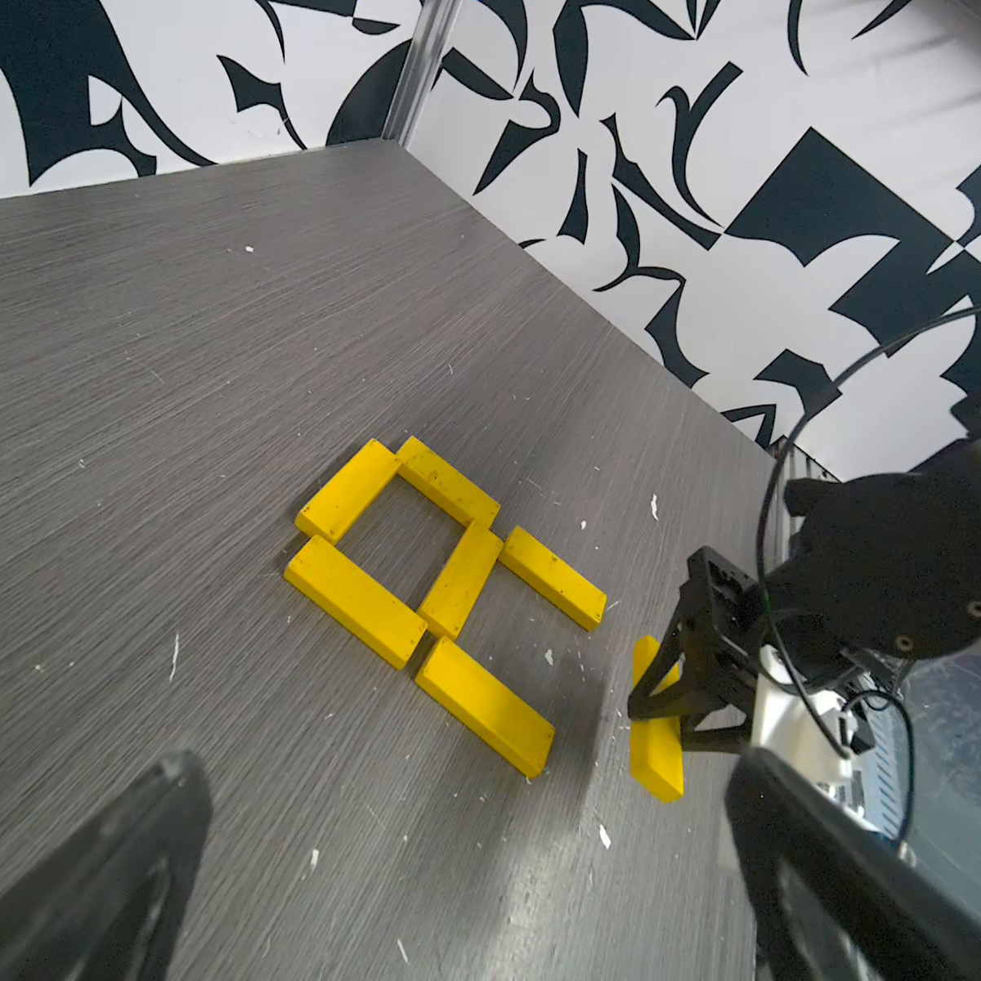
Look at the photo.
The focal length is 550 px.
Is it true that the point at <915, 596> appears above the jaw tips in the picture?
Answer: yes
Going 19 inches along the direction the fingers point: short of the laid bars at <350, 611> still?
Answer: no
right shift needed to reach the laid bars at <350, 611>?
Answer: no
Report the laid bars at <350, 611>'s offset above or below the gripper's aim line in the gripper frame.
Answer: down: 5.0 inches
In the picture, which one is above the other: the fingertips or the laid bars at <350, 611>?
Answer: the laid bars at <350, 611>
